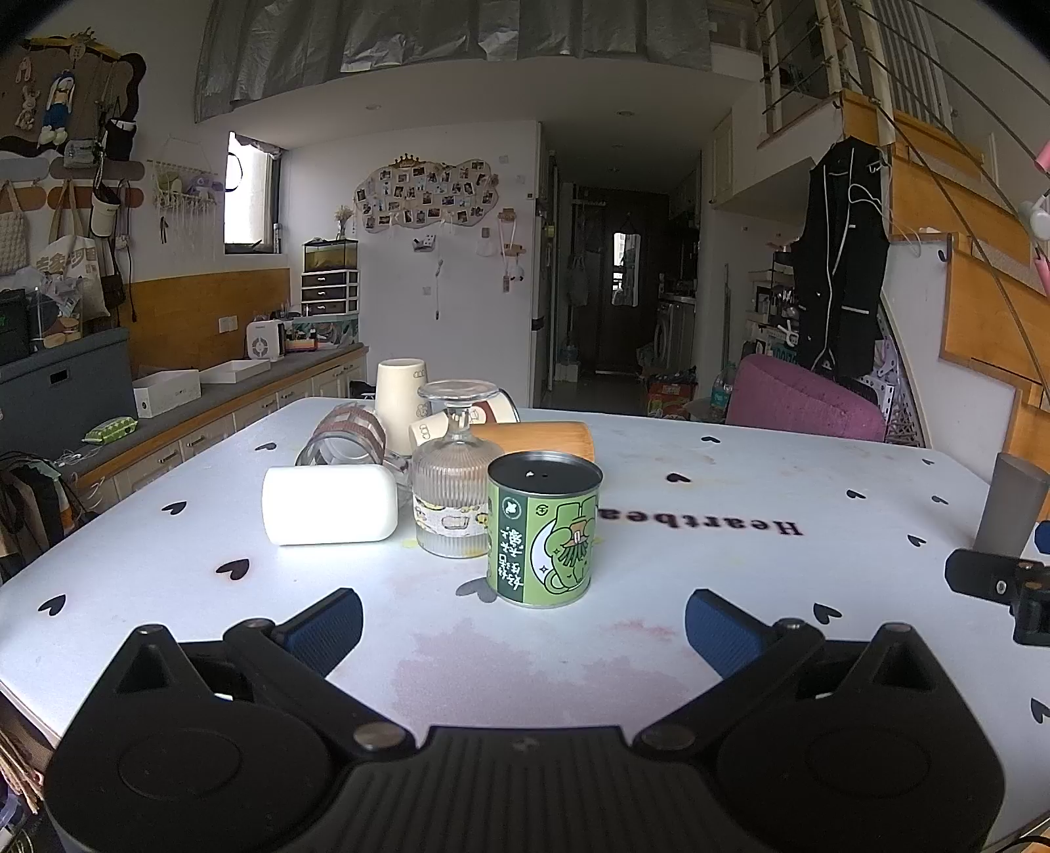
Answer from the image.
[request] A horizontal scan of the image sees the green printed cup seen at 545,529 before the white cup seen at 330,504. At which edge, right or left, does the scan finish?
[reply] Left.
[request] Would the cream paper cup seen at 399,404 need a longer hook than the white cup seen at 330,504 to pull it in to the camera?
[reply] Yes.
[request] Sorting detections by x descending, would the white cup seen at 330,504 come before or after an object sitting exactly at the image centre?
[reply] After.
[request] For which would a laser rangefinder at the camera measure a longer light flight time: the white cup seen at 330,504 or the cream paper cup seen at 399,404?
[reply] The cream paper cup.
